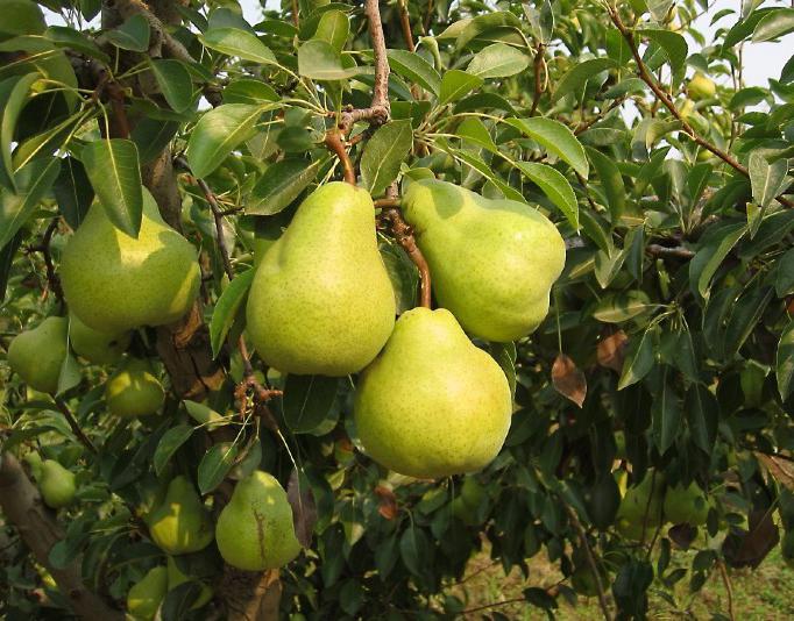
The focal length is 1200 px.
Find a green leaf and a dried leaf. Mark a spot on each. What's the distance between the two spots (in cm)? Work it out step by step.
Green leaf: at (117, 180), depth ≈ 67.4 cm
Dried leaf: at (302, 507), depth ≈ 88.6 cm
Gap in the image plane ≈ 23.6 cm
Depth gap = 88.6 − 67.4 = 21.2 cm
Total distance = √(gap in the image plane² + depth gap²) = √(23.6² + 21.2²) = 31.7 cm
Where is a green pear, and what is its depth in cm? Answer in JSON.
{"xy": [324, 288], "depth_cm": 62.2}
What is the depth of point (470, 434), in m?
0.64
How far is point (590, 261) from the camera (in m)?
0.93
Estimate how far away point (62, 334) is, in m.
0.99
